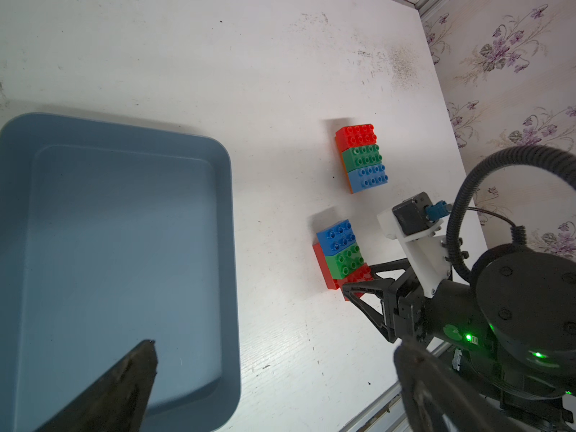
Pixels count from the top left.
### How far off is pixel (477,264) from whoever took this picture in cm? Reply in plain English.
The photo places pixel (477,264) at a depth of 21 cm.

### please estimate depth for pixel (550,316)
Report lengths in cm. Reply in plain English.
The z-distance from the camera to pixel (550,316) is 16 cm.

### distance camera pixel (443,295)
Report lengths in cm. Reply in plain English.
In camera coordinates, pixel (443,295) has a depth of 24 cm.

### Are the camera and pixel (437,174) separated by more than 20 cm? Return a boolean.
true

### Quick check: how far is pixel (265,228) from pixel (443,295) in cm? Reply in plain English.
The distance from pixel (265,228) to pixel (443,295) is 21 cm.

